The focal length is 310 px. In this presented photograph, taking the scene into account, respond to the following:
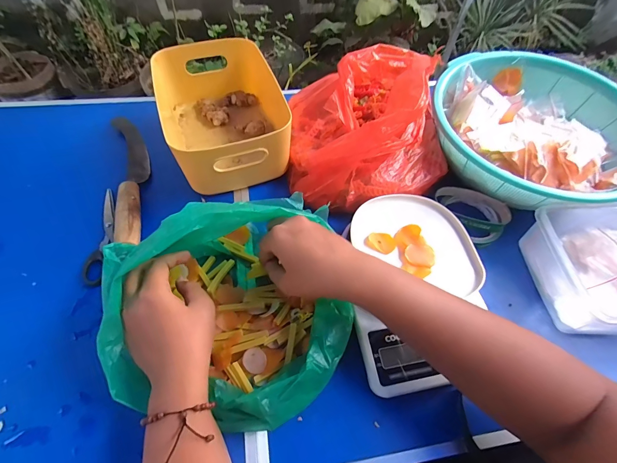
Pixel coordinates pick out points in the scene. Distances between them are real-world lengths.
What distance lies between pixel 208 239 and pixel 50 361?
207mm

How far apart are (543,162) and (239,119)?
0.46m

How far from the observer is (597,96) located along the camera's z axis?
1.624ft

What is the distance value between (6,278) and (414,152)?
1.807 ft

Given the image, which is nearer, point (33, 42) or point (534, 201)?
point (534, 201)

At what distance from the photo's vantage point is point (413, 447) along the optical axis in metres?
0.31

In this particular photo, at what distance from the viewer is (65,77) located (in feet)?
4.30

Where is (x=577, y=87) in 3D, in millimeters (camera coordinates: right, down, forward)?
(441, -237, 514)

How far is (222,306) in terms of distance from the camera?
1.179 ft

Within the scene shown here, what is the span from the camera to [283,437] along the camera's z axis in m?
0.31

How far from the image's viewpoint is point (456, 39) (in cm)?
139.4

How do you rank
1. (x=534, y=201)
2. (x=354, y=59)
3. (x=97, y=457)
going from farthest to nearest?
(x=354, y=59) > (x=534, y=201) > (x=97, y=457)

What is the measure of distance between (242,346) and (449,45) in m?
1.65

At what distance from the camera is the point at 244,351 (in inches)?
13.27

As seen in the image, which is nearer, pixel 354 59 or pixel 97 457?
pixel 97 457

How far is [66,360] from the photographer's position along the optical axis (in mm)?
336

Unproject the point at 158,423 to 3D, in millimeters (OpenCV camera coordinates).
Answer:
(-120, 153, 250)

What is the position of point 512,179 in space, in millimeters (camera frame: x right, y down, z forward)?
(246, -63, 378)

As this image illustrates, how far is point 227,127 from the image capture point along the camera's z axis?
0.54m

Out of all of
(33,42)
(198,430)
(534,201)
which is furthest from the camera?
(33,42)

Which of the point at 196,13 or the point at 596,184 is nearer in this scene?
the point at 596,184

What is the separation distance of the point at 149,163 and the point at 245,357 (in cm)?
34.1

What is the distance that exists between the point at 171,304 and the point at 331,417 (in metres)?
0.20
